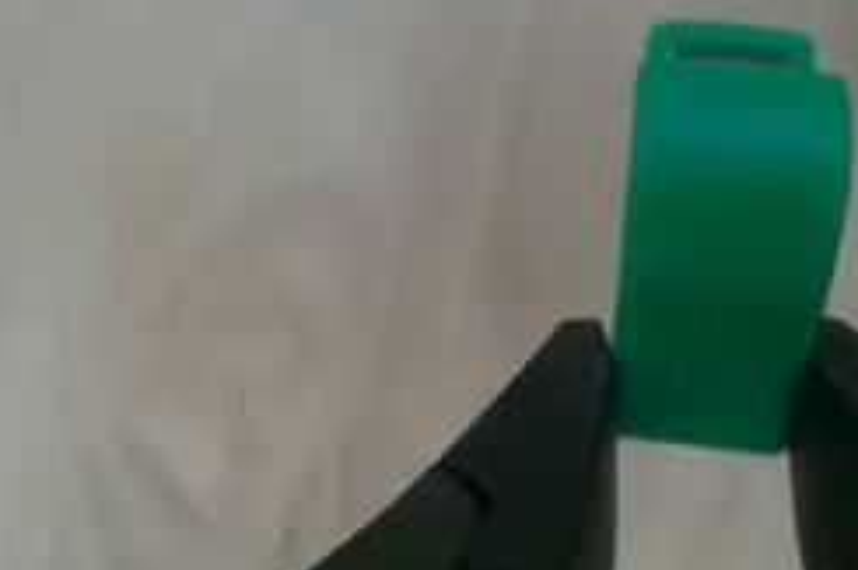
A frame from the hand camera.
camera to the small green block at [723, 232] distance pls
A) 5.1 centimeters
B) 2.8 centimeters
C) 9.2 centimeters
C)
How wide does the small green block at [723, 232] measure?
1.8 centimeters
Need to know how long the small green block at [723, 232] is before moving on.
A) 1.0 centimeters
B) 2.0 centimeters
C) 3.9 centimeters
C)
